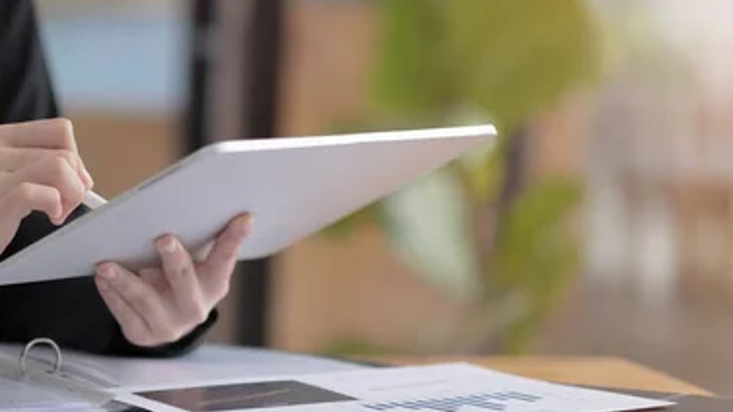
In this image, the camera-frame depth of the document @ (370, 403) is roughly 1.3m.
